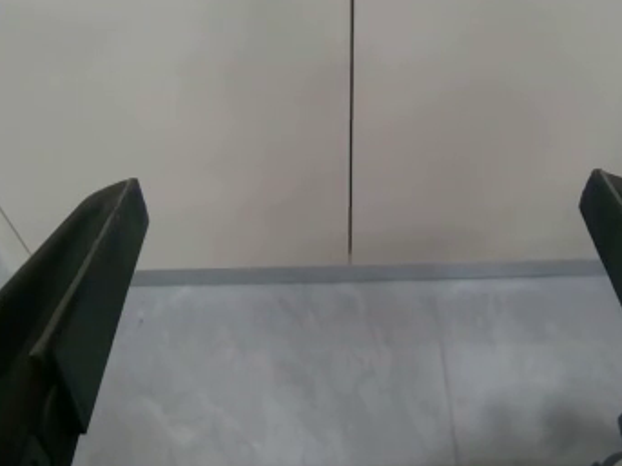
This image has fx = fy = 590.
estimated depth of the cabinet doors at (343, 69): 51.3 cm
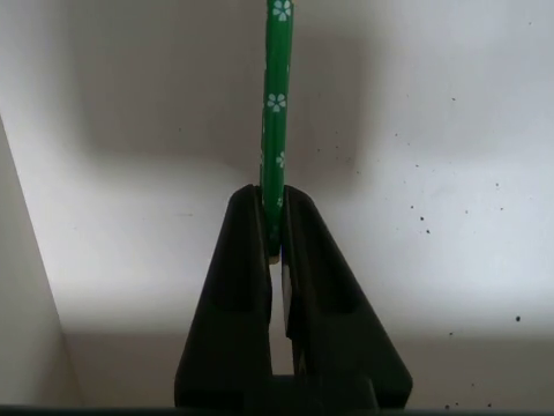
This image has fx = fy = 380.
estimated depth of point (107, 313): 17.1 cm
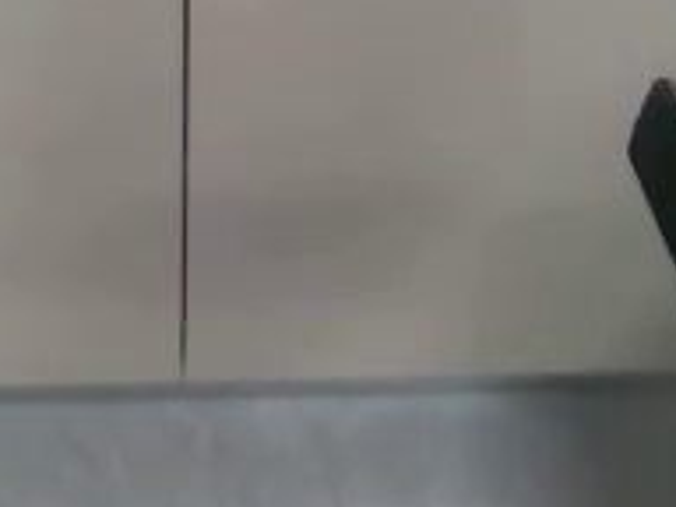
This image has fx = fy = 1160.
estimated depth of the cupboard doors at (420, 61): 61.9 cm
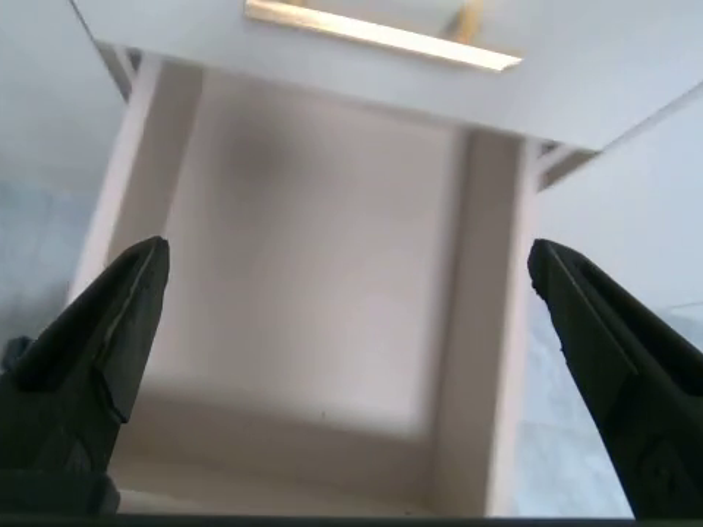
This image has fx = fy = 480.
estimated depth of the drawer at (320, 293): 54.9 cm
